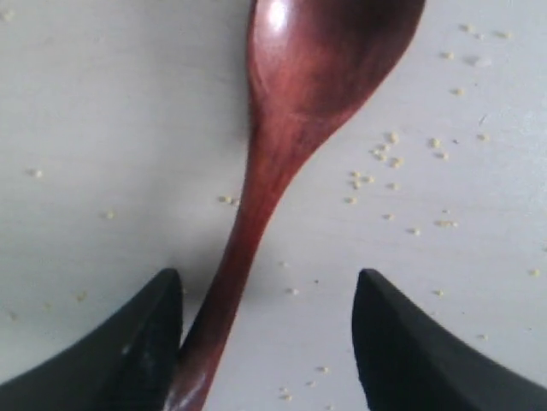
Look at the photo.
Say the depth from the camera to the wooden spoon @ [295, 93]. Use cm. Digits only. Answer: 10.5
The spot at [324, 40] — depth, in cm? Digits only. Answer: 10.4
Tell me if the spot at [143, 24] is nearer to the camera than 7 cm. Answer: no
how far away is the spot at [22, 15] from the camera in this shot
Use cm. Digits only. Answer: 10.3
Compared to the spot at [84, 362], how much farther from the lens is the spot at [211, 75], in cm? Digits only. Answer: 4.2
